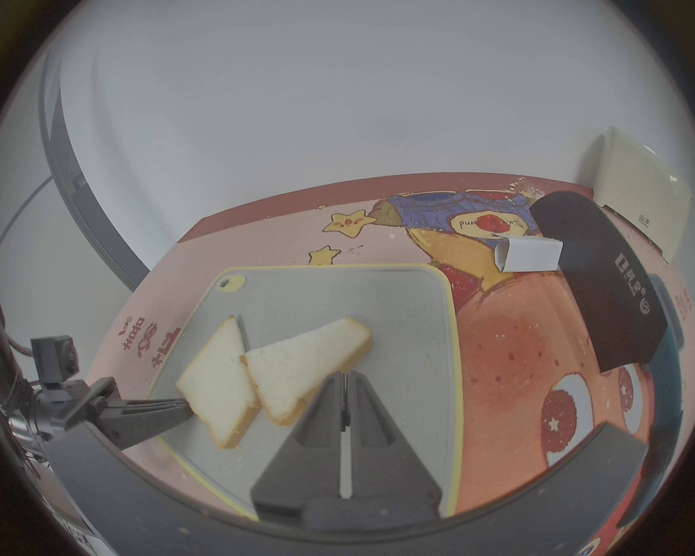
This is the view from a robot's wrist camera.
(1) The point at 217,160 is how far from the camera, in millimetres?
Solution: 334 millimetres
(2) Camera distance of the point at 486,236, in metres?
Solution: 0.158 metres
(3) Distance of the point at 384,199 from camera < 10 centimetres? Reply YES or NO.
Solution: NO
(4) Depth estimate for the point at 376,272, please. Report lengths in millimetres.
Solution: 155 millimetres
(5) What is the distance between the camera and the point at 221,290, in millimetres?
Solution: 190 millimetres
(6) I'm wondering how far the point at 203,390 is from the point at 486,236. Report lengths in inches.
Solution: 10.6 inches
